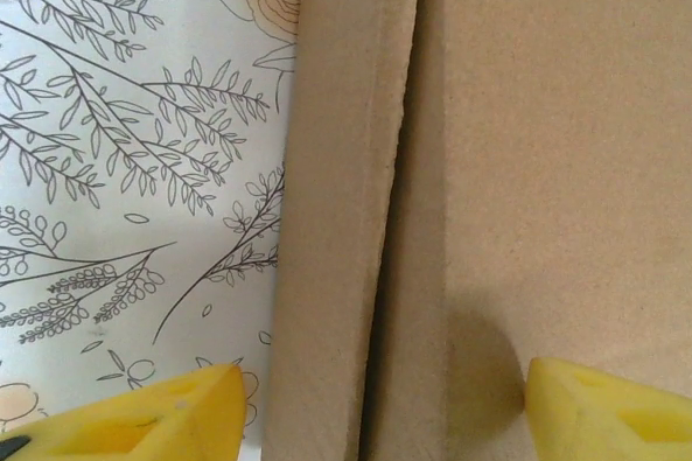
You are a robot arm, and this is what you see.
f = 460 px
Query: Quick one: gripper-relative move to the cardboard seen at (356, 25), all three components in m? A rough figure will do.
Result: 0.01 meters to the left, then 0.07 meters up, then 0.04 meters forward
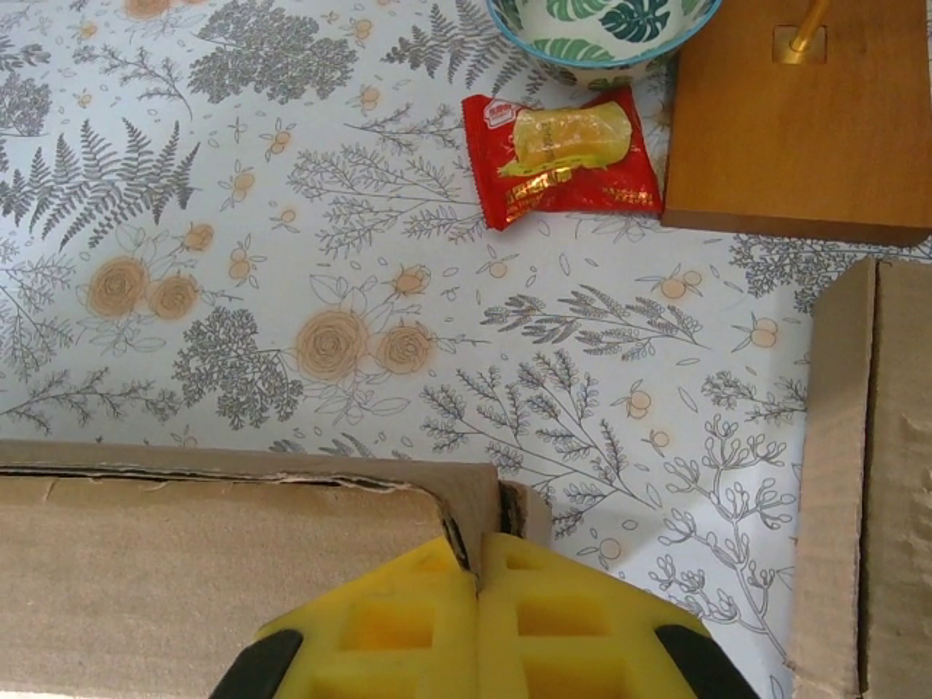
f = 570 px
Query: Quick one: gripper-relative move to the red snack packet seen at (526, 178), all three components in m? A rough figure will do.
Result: 0.03 meters to the right, then 0.03 meters up, then 0.23 meters forward
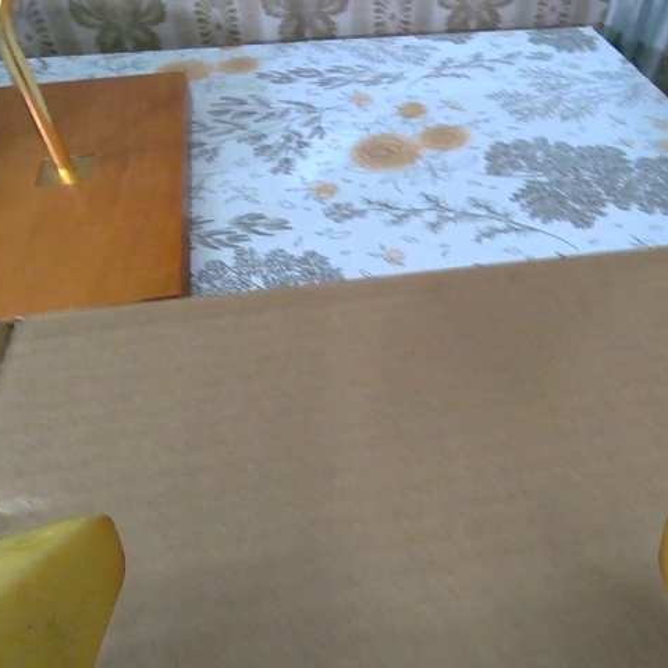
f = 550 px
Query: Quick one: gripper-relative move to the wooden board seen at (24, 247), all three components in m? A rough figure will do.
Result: 0.16 meters to the left, then 0.00 meters up, then 0.17 meters forward
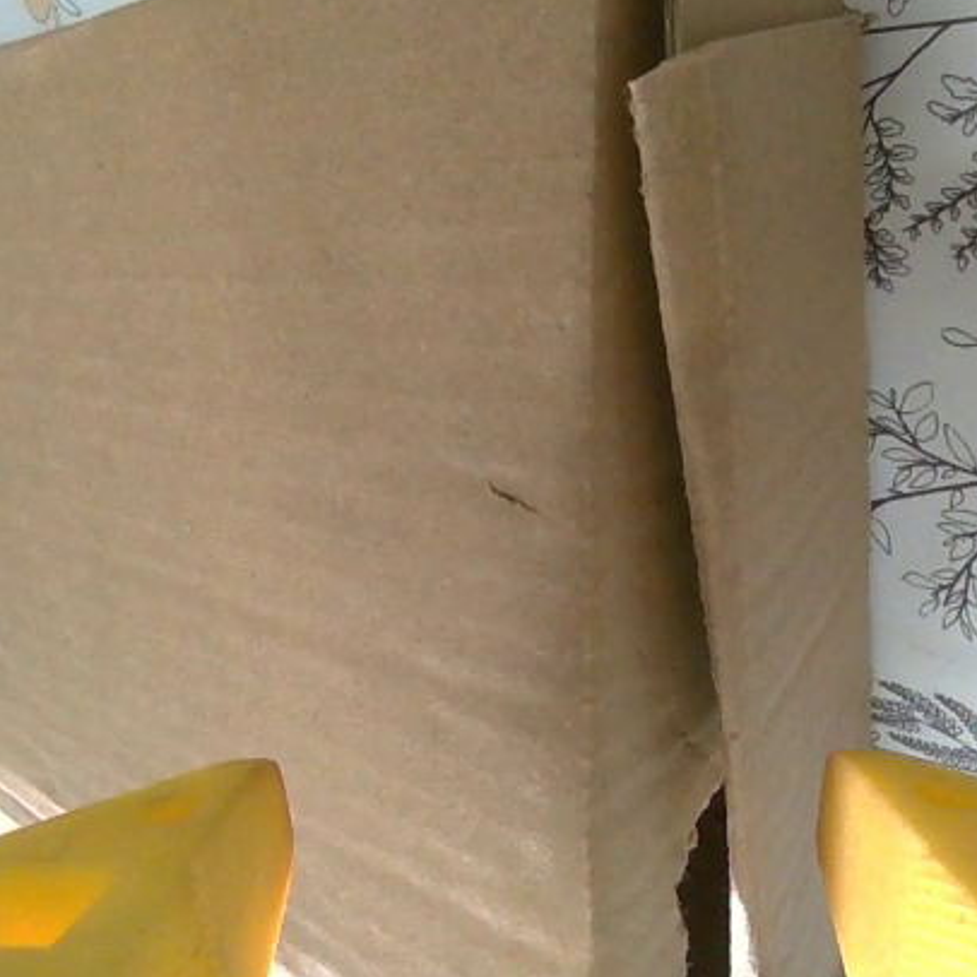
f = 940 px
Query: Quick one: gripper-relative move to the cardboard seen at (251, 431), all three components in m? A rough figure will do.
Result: 0.04 meters to the left, then 0.02 meters up, then 0.05 meters forward
